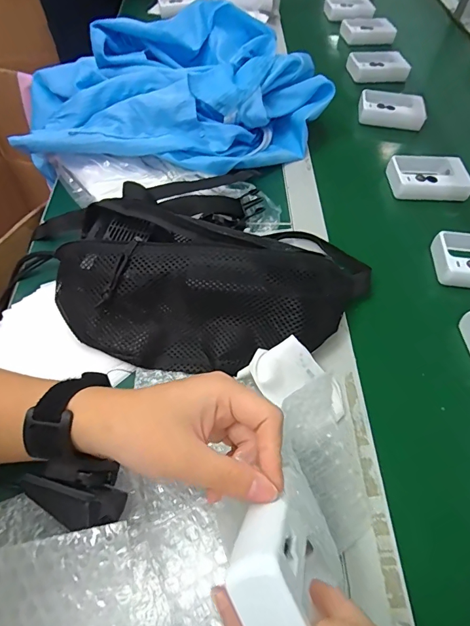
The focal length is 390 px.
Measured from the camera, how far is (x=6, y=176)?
3.194ft

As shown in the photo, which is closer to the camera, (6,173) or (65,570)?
(65,570)

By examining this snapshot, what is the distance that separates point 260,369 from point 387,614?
7.29 inches

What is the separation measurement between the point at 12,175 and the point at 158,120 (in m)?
0.688

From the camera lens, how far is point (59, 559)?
0.228m

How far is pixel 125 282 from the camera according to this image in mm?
344

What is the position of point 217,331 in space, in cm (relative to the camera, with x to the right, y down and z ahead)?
(-1.6, 1.8, 36.4)

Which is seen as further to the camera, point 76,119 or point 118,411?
point 76,119

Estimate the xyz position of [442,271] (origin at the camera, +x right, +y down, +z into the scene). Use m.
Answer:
(0.225, -0.045, 0.426)

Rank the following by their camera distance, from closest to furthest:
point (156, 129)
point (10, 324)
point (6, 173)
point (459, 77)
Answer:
1. point (10, 324)
2. point (156, 129)
3. point (459, 77)
4. point (6, 173)

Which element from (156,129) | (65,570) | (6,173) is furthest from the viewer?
(6,173)

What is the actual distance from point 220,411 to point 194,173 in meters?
0.333

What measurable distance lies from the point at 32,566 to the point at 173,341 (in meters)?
0.190

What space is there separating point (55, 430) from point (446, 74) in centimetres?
107.1

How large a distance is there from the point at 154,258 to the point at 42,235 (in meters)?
0.176

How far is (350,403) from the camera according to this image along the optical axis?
13.68 inches

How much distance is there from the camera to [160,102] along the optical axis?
490 millimetres

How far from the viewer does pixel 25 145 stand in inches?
18.46

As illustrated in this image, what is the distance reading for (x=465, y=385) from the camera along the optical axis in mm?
392

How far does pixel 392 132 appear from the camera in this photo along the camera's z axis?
61.9 centimetres

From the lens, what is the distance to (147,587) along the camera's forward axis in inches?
9.17

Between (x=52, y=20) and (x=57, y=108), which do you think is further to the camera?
(x=52, y=20)

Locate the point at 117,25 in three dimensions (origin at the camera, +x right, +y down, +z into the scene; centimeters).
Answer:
(-15.6, -38.2, 52.1)
